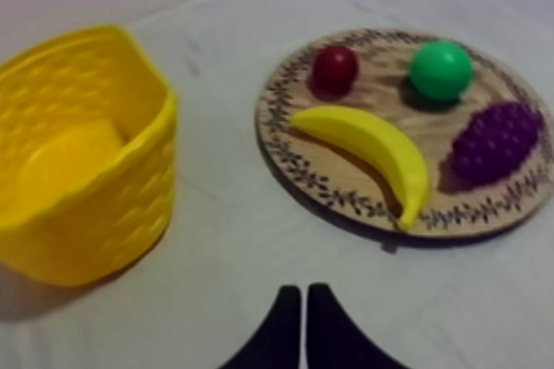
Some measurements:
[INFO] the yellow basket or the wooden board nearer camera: The wooden board.
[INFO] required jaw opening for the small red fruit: 4.6 cm.
